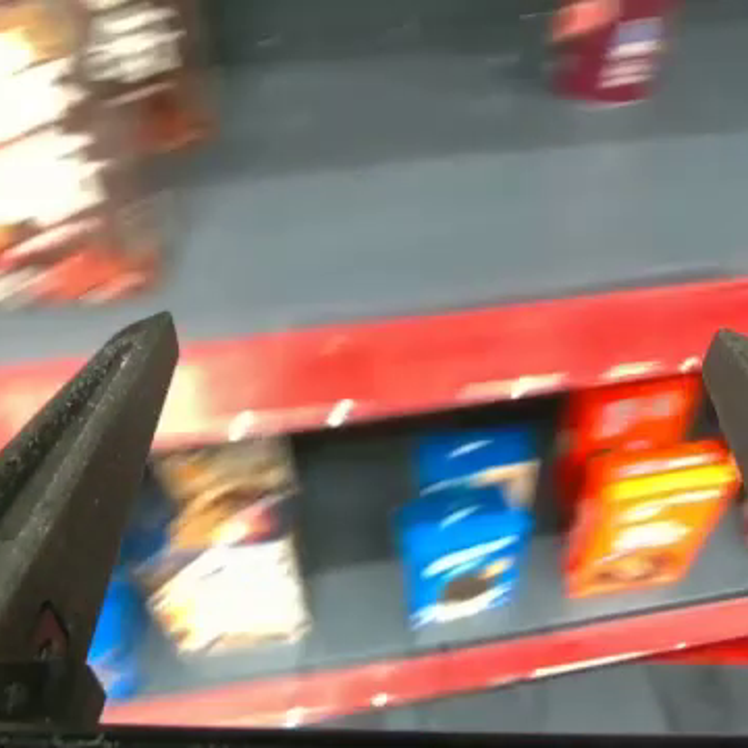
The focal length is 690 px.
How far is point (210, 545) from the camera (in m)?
0.50
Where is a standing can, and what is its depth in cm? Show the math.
Position in the image: (605, 46)
Endpoints: (553, 51), (661, 51)
Size in the image = 661 - 553 = 108 px
Actual size: about 6.2 cm
Depth = focal length * actual size / size in the image = 690 * 6.2 / 108 = 39.6 cm
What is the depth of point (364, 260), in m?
0.32
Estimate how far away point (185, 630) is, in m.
0.57
